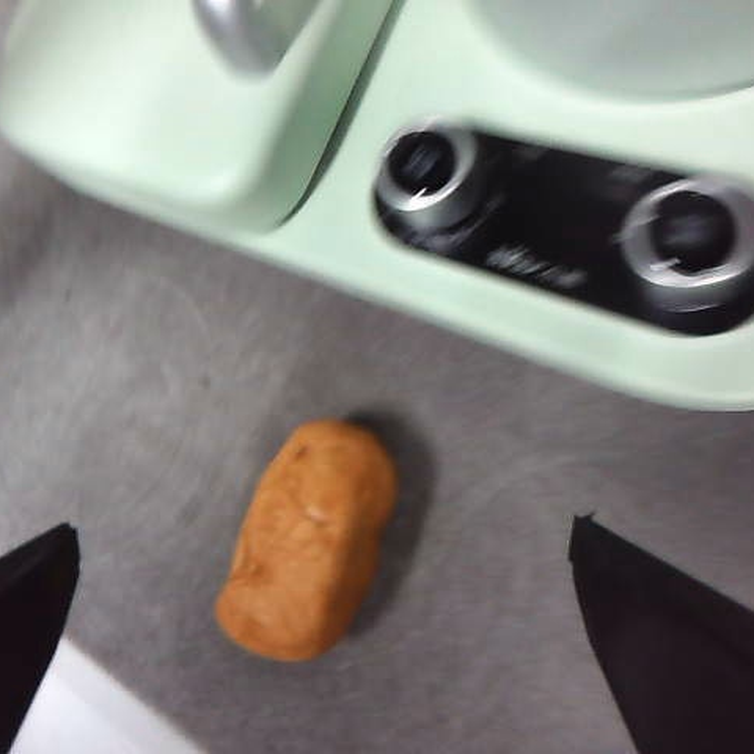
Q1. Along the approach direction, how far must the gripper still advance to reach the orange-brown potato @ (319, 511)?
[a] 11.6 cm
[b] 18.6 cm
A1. a

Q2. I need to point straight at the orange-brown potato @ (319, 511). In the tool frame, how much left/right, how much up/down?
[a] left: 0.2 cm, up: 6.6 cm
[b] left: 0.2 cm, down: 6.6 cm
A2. b

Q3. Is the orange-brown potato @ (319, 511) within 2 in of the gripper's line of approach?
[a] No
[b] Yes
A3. a

